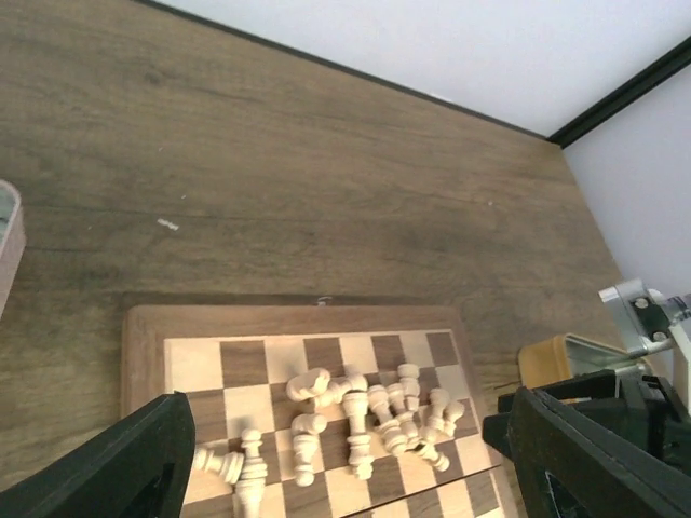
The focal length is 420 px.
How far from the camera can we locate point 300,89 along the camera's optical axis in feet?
1.536

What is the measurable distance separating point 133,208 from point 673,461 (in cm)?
35.4

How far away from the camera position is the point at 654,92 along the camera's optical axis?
0.734 meters

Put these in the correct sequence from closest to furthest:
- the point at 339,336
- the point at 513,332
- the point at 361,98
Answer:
the point at 339,336
the point at 513,332
the point at 361,98

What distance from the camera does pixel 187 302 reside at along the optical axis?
30.0 cm

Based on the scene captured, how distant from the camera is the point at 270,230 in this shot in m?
0.365

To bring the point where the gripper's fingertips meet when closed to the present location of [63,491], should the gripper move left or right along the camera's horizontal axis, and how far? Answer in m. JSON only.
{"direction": "left", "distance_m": 0.038}

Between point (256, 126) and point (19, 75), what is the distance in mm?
182

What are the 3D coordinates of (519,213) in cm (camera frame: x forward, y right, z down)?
(61.6, 24.8, -7.2)

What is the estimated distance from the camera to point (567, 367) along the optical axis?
418mm

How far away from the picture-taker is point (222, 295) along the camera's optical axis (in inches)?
12.46

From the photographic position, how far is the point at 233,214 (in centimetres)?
35.2

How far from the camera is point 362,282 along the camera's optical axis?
39.6cm

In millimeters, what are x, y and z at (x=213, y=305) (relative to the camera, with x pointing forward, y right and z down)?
(283, -92, 29)

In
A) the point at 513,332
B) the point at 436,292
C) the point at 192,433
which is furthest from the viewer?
the point at 513,332

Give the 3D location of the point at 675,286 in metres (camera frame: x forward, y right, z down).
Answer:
(0.701, 0.546, 0.040)

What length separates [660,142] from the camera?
725mm

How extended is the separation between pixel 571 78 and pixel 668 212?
28.1 centimetres

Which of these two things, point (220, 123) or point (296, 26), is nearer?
point (220, 123)

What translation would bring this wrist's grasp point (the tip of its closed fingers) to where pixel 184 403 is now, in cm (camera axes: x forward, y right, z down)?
(-0.2, -3.7, -0.4)

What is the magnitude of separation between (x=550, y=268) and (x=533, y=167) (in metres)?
0.206

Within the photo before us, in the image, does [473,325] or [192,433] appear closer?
[192,433]

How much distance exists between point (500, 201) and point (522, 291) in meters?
0.142

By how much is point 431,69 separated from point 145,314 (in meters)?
0.534

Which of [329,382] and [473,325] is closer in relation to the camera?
[329,382]

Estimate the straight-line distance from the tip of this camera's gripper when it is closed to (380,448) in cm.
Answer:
23.2

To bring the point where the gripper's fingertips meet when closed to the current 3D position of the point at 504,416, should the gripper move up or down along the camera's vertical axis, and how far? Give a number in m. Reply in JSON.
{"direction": "down", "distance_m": 0.058}
